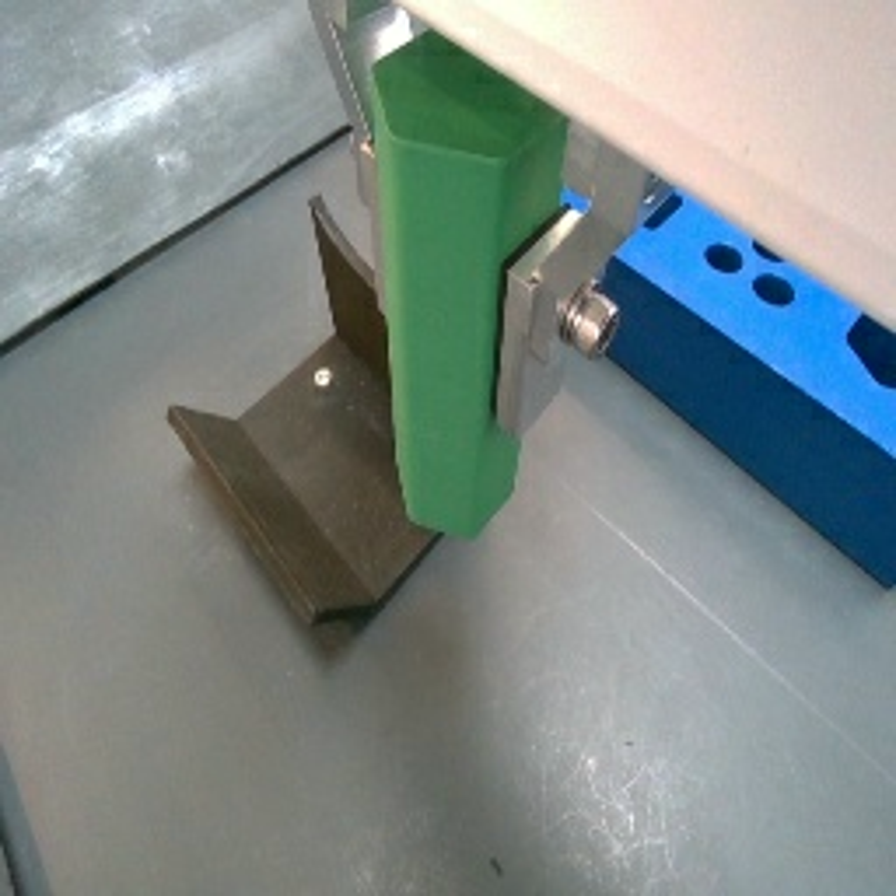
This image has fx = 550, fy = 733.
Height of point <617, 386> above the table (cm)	0.0
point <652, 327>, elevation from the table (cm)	3.0
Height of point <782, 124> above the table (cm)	19.2
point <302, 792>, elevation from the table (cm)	0.0
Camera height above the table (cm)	22.4
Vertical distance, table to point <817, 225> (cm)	18.6
